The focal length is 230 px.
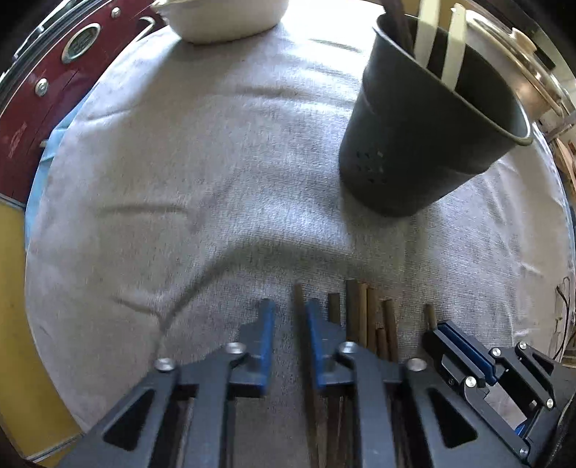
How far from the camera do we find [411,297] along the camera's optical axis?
12.7 centimetres

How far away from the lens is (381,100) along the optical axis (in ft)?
0.229

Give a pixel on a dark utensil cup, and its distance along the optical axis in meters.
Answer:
(429, 131), 0.060 meters

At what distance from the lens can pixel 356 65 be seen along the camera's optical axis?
0.174 metres

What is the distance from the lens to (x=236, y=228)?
13.7 centimetres

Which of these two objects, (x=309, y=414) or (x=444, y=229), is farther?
(x=444, y=229)

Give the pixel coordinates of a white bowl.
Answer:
(220, 16)

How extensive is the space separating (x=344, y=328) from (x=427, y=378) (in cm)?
7.1

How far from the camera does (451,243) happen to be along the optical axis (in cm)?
13.4

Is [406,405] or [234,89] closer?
[406,405]

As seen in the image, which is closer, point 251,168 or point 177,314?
point 177,314

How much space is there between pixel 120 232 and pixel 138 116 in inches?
4.69

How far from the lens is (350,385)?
6.2cm

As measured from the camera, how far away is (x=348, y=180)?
5.35 inches

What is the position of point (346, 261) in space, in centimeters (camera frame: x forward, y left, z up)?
(13.2, -3.5, -1.7)

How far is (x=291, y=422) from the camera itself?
10.9 cm

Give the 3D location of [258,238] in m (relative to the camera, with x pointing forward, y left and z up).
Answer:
(0.135, 0.018, -0.003)

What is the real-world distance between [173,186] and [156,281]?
6.8 centimetres

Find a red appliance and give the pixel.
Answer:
(42, 107)

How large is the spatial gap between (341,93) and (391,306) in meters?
0.172
